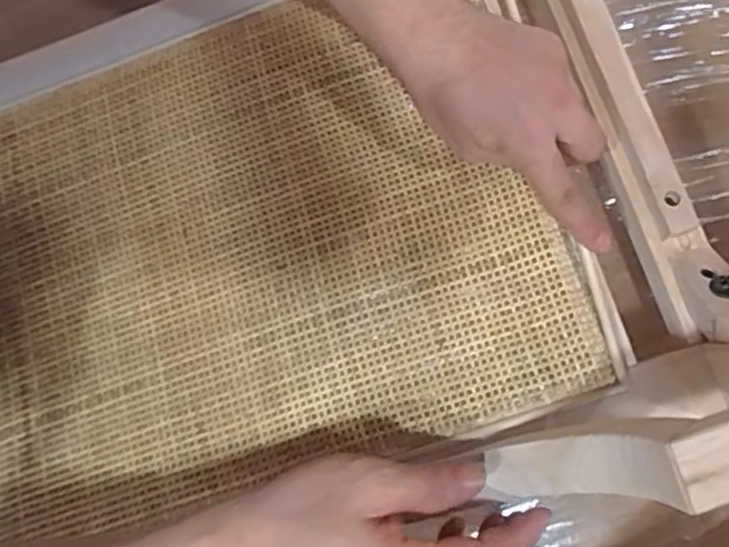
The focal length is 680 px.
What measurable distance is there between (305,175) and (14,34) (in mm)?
326

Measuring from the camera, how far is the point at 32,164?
564 mm

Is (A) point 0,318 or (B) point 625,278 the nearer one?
(B) point 625,278

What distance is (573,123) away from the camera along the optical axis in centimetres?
37.9

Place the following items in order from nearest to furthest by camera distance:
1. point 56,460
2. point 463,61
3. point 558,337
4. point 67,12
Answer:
1. point 463,61
2. point 558,337
3. point 56,460
4. point 67,12

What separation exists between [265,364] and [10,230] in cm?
24.0

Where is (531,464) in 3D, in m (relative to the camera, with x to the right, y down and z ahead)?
(0.096, 0.107, 0.387)

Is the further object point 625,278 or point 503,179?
point 625,278

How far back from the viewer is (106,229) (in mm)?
539

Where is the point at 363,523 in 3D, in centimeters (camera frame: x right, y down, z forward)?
(0.2, 12.8, 36.8)

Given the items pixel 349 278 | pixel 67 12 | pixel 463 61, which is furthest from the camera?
pixel 67 12

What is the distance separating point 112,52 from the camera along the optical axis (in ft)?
1.83

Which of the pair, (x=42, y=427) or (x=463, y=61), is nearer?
(x=463, y=61)

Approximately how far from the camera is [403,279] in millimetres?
463

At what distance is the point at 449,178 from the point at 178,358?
228 mm

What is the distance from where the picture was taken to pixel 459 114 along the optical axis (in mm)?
375

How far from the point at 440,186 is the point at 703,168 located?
0.743ft

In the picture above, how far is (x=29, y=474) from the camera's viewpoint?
531 mm

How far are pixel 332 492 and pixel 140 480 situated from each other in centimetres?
18.5

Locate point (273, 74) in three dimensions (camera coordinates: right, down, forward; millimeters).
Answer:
(-66, -150, 513)

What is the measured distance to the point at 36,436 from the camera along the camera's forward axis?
53.4 centimetres

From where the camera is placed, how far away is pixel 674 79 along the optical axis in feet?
1.73

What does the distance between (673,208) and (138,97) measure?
0.40 m
